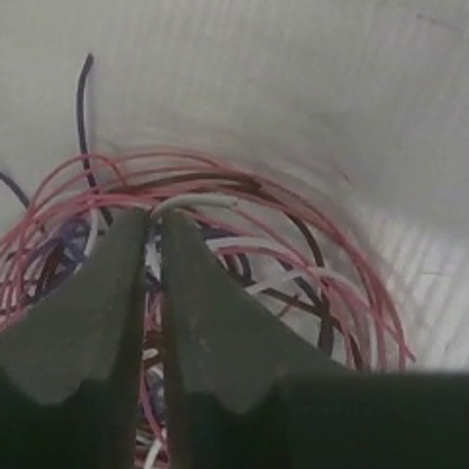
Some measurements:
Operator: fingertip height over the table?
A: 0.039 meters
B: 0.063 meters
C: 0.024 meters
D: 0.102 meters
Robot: B: 0.063 meters
